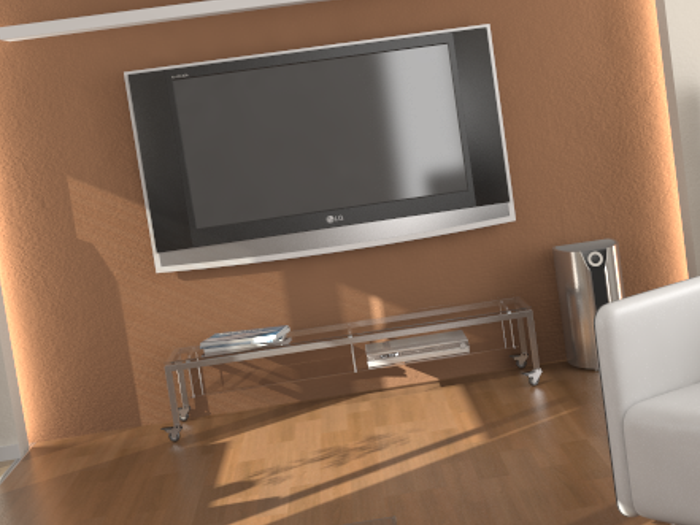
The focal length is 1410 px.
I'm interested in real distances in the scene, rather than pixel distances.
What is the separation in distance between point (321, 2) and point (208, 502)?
2.35m

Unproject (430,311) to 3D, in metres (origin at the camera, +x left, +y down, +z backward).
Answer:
(-0.36, 0.22, -6.20)

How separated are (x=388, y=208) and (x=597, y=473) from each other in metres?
2.00

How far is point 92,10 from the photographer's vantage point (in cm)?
619

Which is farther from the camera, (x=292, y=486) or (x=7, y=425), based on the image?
(x=7, y=425)

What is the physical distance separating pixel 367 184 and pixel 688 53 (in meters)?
1.51

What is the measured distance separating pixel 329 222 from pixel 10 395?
1530 mm

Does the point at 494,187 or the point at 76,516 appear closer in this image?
the point at 76,516

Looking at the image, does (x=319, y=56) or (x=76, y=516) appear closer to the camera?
(x=76, y=516)

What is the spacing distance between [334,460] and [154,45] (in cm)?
208

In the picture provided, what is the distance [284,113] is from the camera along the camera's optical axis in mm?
6159

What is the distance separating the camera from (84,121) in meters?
6.24

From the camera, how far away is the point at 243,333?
20.1 feet

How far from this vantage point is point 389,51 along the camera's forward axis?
242 inches

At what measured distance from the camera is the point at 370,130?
6.18 meters

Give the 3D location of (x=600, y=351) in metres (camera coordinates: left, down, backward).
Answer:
(-0.69, 0.25, -3.85)

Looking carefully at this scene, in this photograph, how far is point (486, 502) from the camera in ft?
14.6

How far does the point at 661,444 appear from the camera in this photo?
372cm

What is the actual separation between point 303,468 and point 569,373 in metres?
1.45

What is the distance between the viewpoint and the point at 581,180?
630 centimetres

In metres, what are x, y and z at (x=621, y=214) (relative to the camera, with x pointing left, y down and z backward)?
(-1.23, -0.22, -6.33)
